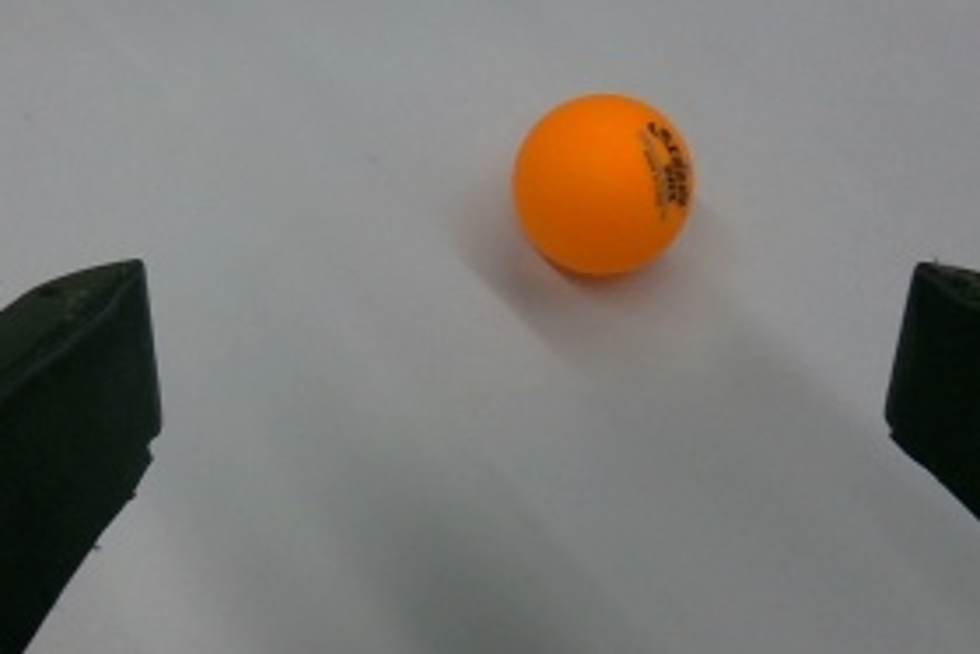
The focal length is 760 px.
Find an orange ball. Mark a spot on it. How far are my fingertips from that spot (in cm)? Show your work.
Where the fingertips would meet: pixel (517, 284), depth: about 11.2 cm
Orange ball: pixel (603, 180), depth: about 15.3 cm
Forward = object depth - fingertip depth = 15.3 - 11.2 = 4.1 cm
Right of the fingertips: about 2.0 cm
Down from the fingertips: about -1.9 cm
Straight-line distance = sqrt(forward^2 + right^2 + down^2) = sqrt(4.1^2 + 2.0^2 + (-1.9)^2) = 4.9 cm
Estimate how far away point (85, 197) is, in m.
0.186
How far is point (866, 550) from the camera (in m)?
0.149
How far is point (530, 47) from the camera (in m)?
0.220
